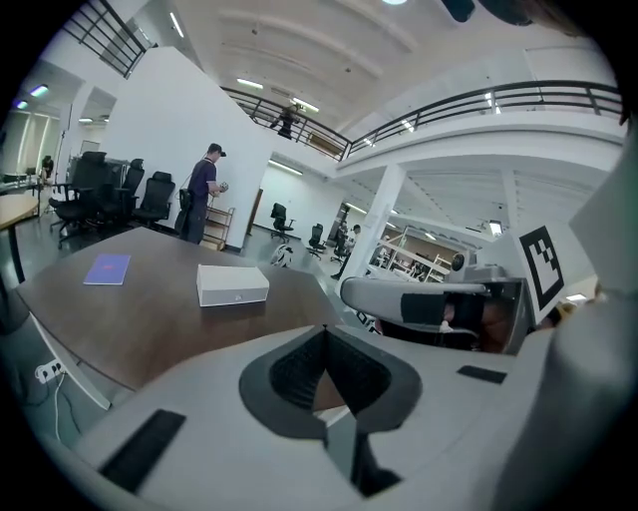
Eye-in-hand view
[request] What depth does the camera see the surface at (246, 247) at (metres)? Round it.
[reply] 3.1 m
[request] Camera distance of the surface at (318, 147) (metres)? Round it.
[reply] 4.1 m
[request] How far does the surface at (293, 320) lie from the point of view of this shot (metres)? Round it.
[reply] 0.5 m
